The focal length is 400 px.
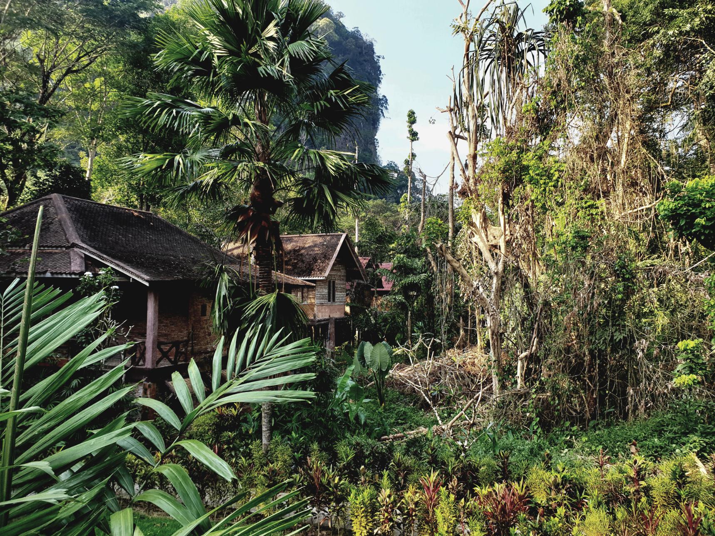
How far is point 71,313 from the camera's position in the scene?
1.60 meters

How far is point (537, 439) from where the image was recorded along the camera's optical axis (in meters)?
6.93

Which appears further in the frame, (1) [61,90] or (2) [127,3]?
(1) [61,90]

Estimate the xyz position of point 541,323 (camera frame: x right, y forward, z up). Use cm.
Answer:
(357, 769, -107)

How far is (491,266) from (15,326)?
8722 mm

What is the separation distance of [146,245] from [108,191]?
13.3 meters

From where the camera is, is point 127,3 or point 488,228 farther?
point 127,3

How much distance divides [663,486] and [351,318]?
16.7 m

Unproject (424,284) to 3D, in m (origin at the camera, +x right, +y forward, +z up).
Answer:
(2.92, 17.31, -0.70)

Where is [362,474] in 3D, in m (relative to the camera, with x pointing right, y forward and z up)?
(0.06, 4.28, -2.22)

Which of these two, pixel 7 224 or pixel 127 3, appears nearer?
pixel 7 224

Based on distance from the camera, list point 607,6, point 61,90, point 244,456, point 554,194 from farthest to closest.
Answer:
point 61,90 → point 607,6 → point 554,194 → point 244,456

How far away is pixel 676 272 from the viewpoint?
267 inches

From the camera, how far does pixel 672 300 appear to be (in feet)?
22.1

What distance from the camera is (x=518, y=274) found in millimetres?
8436

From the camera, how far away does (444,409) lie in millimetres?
9249

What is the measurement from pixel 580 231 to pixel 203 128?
22.5 ft

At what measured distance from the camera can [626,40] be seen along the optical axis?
11.1 meters

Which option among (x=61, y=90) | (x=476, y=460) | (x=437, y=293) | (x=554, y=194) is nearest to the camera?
(x=476, y=460)

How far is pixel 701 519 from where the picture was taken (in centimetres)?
298

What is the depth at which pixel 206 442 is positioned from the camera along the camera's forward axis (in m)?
5.55

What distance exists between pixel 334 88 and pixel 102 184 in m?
18.7

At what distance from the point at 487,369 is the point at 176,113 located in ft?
26.0
